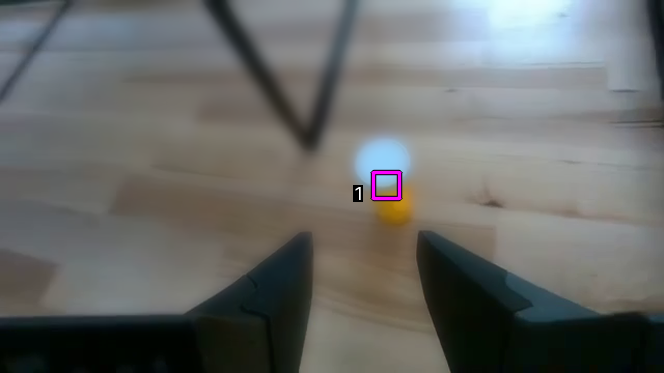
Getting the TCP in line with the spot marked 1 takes 1.1 centimeters right and 0.2 centimeters up.
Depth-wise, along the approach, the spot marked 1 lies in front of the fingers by 4.9 centimeters.
